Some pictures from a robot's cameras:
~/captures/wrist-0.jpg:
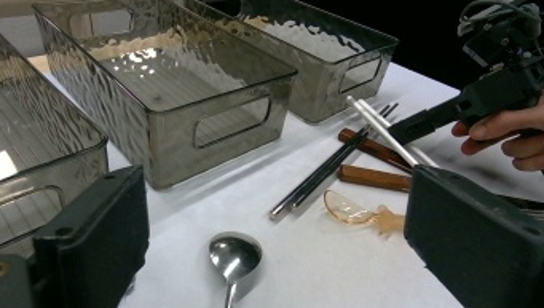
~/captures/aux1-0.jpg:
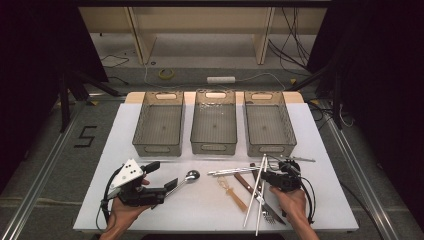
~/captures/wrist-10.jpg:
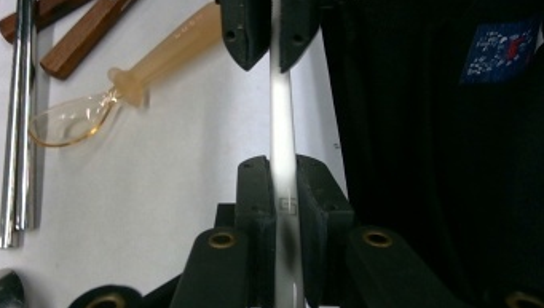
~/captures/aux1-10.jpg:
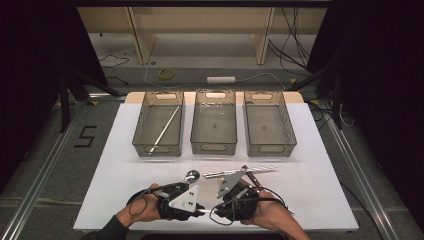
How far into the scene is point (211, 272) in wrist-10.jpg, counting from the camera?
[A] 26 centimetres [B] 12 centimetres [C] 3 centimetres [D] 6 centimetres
[D]
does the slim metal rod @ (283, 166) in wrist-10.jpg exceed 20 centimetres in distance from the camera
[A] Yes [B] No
[B]
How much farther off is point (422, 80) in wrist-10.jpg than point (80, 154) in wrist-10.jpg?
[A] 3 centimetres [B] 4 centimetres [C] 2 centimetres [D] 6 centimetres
[D]
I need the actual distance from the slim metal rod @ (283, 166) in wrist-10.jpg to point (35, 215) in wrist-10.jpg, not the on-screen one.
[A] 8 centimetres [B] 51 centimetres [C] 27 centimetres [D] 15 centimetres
[D]
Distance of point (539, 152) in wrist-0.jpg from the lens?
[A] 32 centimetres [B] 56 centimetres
[A]
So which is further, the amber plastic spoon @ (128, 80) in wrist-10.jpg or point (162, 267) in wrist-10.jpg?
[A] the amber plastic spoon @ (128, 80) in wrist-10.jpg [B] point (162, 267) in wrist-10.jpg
[A]
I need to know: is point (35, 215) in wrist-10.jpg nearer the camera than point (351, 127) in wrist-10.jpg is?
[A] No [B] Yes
[B]
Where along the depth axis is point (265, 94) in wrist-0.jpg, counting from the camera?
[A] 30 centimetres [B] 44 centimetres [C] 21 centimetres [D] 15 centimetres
[A]
